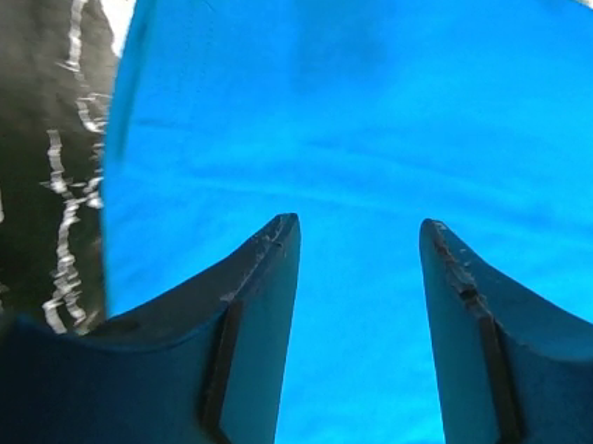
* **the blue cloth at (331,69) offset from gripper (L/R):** 11 mm to the left
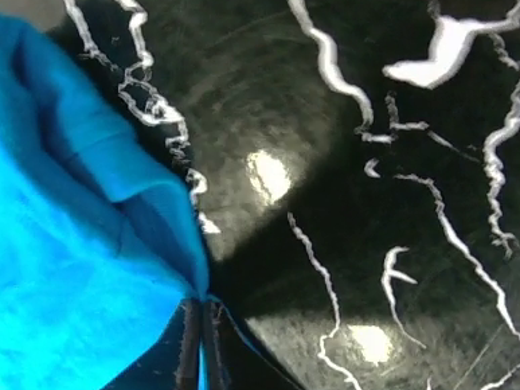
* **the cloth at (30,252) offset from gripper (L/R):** 51 mm to the left
